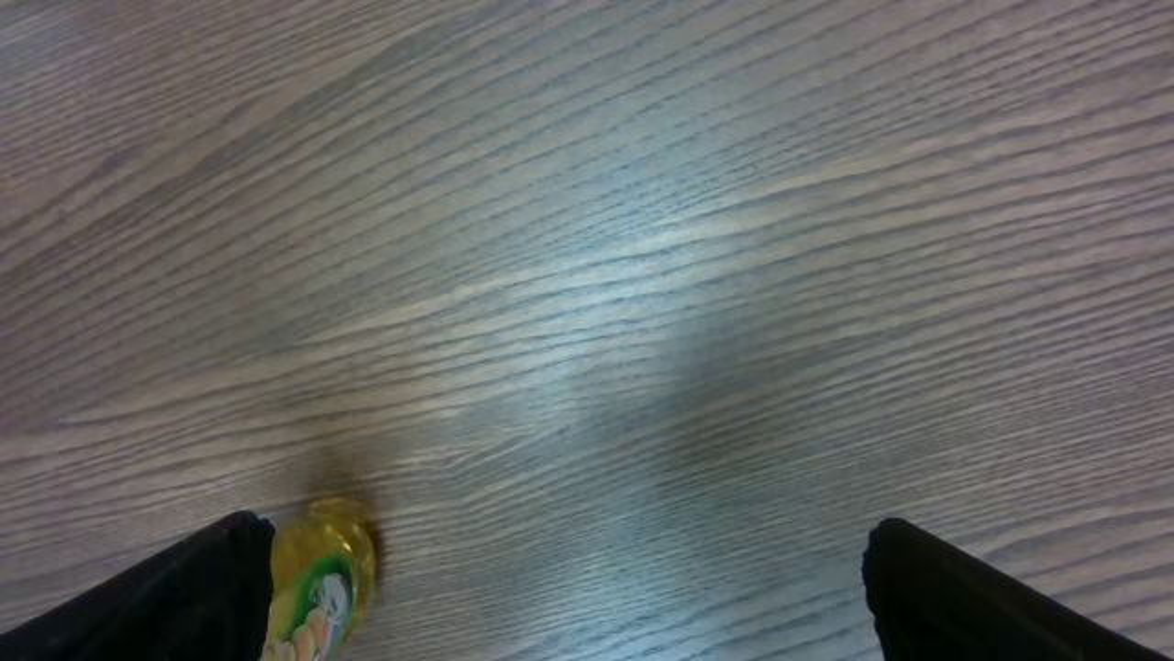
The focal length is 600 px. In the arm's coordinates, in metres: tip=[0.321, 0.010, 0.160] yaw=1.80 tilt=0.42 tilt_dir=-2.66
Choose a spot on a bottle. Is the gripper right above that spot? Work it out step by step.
Bottle: at (323, 549)
Where the gripper would land: (627, 399)
Offset right in the picture ≈ -0.124 m
Offset up in the picture ≈ -0.061 m
Picture right, in the arm's axes = (cos(yaw), sin(yaw)) = (cos(1.80), sin(1.80)) = (-0.227, 0.974)
Picture up, in the arm's axes = (-sin(yaw), cos(yaw)) = (-0.974, -0.227)
Move = offset right · picture right + offset up · picture up = -0.124 · (-0.227, 0.974) + (-0.061) · (-0.974, -0.227) = (0.088, -0.107) m
New position = tip + move = (0.321, 0.010) + (0.088, -0.107) = (0.409, -0.097) m
Distance to move = √(0.088² + (-0.107)²) = 0.139 m
Lined up (within 0.02 m)? 0.139 ≥ 0.02, so no
